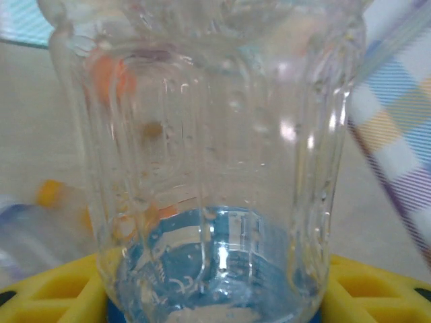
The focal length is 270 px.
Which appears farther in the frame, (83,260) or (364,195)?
(364,195)

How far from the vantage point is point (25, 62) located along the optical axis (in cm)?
39.2

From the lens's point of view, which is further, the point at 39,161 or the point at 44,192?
the point at 39,161

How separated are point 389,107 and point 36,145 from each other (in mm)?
777

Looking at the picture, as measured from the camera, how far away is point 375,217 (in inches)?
22.24

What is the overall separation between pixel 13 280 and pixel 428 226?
2.601ft

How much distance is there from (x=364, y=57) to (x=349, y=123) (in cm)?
18.3

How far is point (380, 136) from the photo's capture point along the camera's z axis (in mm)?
703

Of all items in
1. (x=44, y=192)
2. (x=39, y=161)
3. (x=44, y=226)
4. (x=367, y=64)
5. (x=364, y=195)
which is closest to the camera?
(x=44, y=192)

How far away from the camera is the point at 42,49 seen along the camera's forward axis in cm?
41.7

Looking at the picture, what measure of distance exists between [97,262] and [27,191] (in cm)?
29.3

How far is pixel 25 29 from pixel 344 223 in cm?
63.8

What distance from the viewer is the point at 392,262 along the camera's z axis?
517mm

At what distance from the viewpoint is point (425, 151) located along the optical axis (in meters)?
0.62

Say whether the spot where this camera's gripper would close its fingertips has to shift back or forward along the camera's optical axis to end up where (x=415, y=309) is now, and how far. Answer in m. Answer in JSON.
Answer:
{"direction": "back", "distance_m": 0.037}

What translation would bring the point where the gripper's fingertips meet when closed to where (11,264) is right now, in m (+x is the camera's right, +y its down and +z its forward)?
(-0.206, 0.070, 0.175)

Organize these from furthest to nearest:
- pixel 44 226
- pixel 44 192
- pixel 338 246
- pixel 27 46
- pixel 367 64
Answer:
pixel 367 64
pixel 338 246
pixel 27 46
pixel 44 226
pixel 44 192

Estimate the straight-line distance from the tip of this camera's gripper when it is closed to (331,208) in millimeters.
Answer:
487

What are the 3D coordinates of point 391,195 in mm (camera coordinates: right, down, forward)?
(469, 85, 684)

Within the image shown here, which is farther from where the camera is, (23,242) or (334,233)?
(334,233)

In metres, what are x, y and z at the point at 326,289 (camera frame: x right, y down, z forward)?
(0.030, 0.034, 0.070)

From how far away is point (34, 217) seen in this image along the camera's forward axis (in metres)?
0.30

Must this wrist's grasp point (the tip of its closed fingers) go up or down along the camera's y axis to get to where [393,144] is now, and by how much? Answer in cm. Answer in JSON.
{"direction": "up", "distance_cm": 8.2}

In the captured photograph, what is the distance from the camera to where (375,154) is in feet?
2.35

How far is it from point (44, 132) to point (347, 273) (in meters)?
0.39

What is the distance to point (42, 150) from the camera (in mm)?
339

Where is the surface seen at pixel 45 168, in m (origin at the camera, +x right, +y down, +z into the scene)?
(-0.208, 0.007, 0.330)
